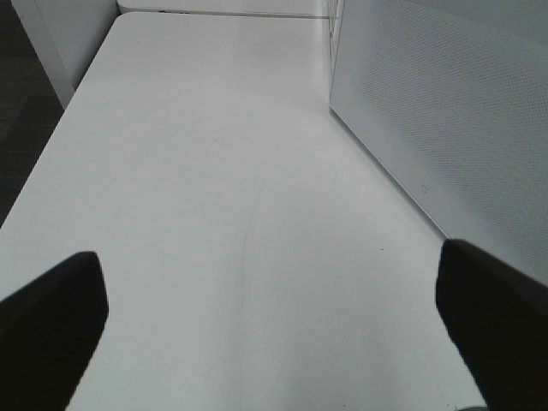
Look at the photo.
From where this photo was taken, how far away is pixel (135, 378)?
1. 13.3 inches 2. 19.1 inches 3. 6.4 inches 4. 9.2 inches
1

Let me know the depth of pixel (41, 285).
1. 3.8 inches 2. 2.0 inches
1

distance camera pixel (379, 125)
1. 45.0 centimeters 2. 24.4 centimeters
1

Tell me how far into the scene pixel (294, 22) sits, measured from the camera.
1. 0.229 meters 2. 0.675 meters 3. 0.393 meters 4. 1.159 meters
2

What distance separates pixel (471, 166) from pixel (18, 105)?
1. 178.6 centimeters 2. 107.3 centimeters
1

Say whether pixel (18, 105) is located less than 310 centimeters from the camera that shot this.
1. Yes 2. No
1

